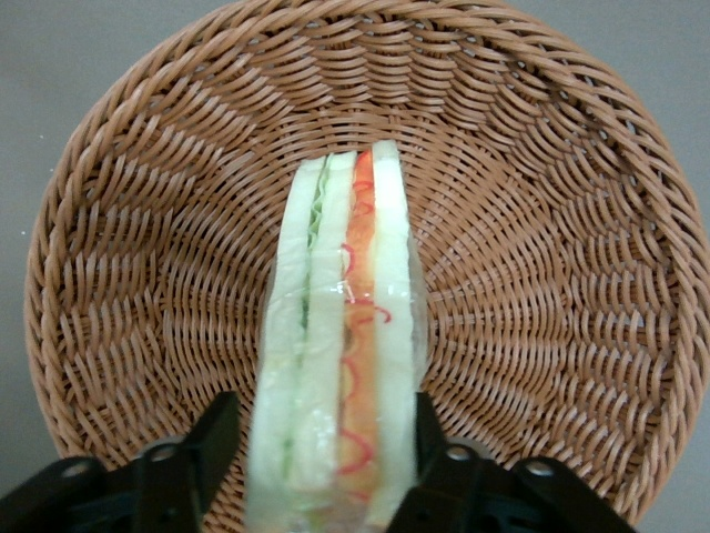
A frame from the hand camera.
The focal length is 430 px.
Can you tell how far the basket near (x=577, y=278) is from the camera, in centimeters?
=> 22
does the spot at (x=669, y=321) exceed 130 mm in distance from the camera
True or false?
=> true
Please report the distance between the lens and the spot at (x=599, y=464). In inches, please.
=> 8
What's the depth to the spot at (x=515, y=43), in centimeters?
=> 16
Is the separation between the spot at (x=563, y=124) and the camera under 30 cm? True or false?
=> true
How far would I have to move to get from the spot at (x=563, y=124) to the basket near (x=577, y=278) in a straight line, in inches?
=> 3
